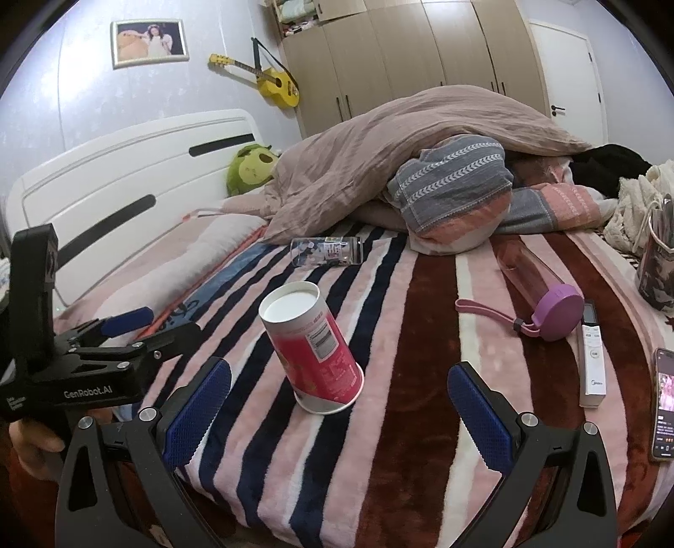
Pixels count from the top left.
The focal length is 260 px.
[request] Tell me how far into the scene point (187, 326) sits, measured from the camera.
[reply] 147 millimetres
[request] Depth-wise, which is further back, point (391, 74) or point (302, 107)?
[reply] point (302, 107)
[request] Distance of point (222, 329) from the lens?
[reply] 411 millimetres
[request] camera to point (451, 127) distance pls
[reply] 437 millimetres
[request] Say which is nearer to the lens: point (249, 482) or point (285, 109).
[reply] point (249, 482)
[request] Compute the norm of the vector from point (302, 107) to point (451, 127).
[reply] 1947 millimetres
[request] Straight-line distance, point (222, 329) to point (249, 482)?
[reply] 272 millimetres
